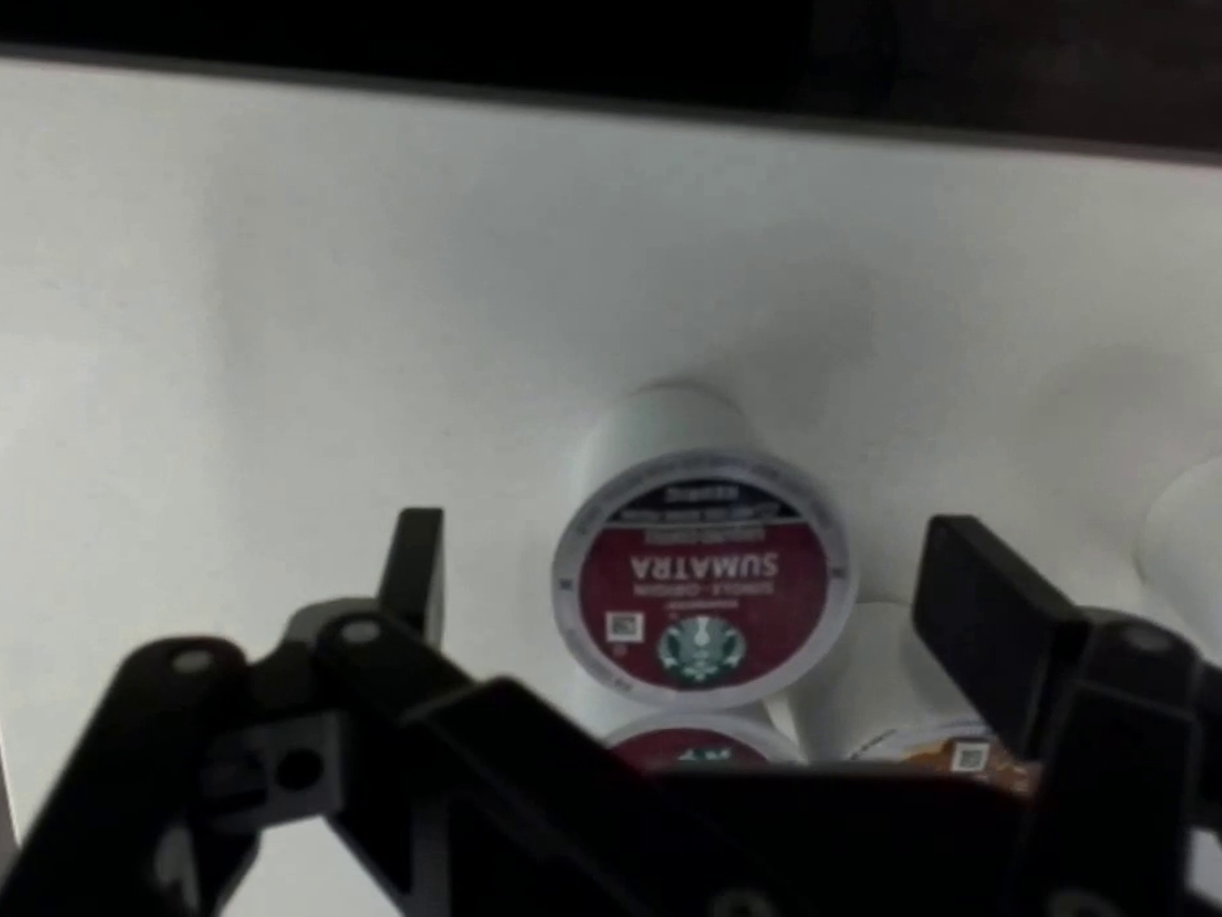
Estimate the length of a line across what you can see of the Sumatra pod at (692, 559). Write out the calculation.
Physical span ≈ 4.9 cm
Edge pixels: (588, 673), (783, 461)
Span in pixels = sqrt((783 - 588)^2 + (673 - 461)^2) = 288 px
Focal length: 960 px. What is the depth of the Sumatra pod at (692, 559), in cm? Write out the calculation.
Depth = focal length * physical span / span in pixels = 960 * 4.9 / 288 = 16.3 cm
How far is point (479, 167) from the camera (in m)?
0.173
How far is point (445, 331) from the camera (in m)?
0.186
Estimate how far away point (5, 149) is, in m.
0.172
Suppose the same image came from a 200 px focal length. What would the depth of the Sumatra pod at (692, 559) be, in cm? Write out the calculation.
Depth = focal length * physical span / span in pixels = 200 * 4.9 / 288 = 3.4 cm
